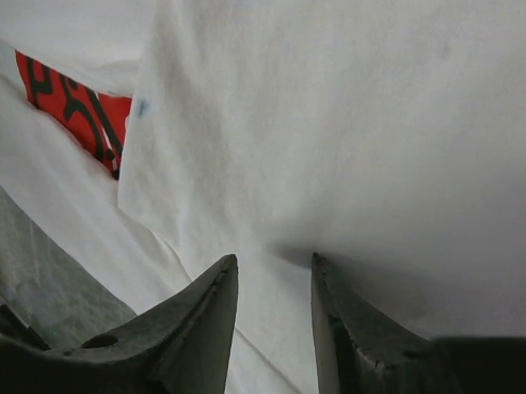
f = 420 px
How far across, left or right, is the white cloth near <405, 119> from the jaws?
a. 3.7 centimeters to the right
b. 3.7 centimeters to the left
a. 3.7 centimeters to the right
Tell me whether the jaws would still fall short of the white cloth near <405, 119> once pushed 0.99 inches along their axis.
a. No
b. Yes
a. No
